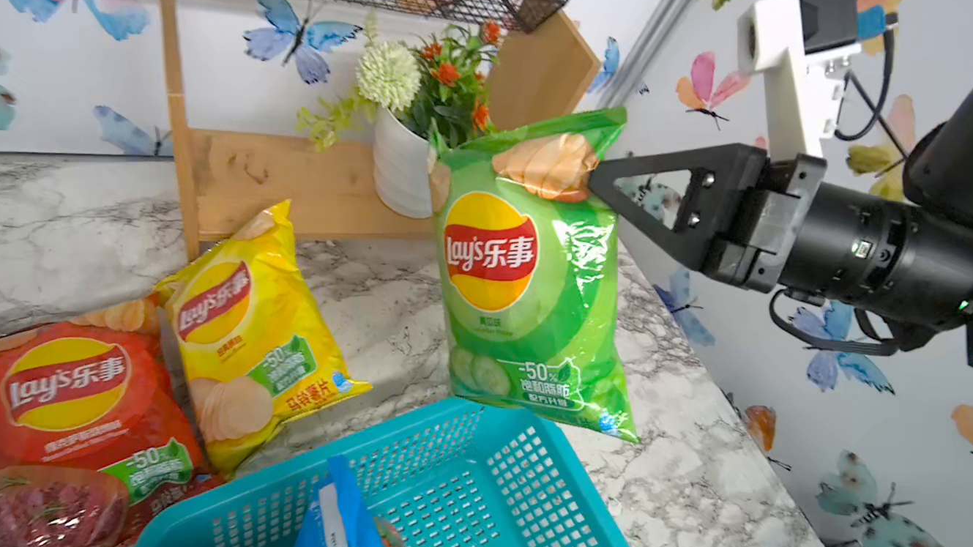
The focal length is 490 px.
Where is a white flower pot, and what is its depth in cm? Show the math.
Location: (398, 149)
Opposite edges: (402, 125), (402, 214)
Span in pixels = 214 − 125 = 89 px
Actual span ≈ 10.1 cm
Depth = focal length × actual span / span in pixels = 490 × 10.1 / 89 = 55.6 cm
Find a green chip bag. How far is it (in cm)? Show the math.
Location: (526, 234)
Opposite edges: (527, 127), (538, 414)
Span in pixels = √((538 − 527)² + (414 − 127)²) = 287 px
Actual span ≈ 17.1 cm
Depth = focal length × actual span / span in pixels = 490 × 17.1 / 287 = 29.2 cm
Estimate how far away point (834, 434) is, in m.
0.688
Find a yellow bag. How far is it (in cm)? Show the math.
Location: (262, 359)
Opposite edges: (213, 248), (289, 421)
Span in pixels = √((289 − 213)² + (421 − 248)²) = 189 px
Actual span ≈ 17.1 cm
Depth = focal length × actual span / span in pixels = 490 × 17.1 / 189 = 44.3 cm
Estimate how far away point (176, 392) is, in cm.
46.0
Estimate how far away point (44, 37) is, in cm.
49.5
